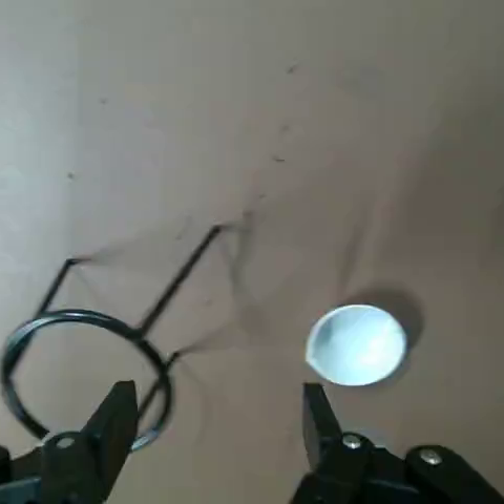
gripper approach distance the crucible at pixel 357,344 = 14 cm
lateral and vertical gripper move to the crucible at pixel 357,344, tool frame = right by 9 cm, then down by 3 cm
